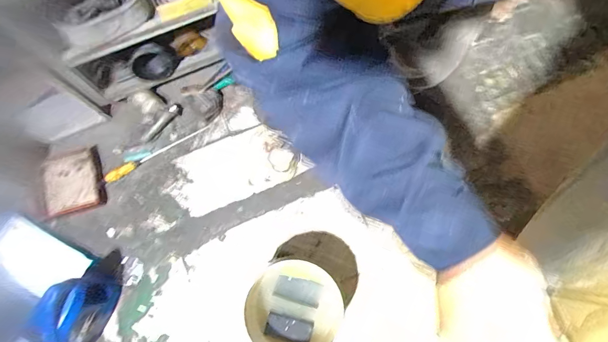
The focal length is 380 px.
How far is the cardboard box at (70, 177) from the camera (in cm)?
133.4
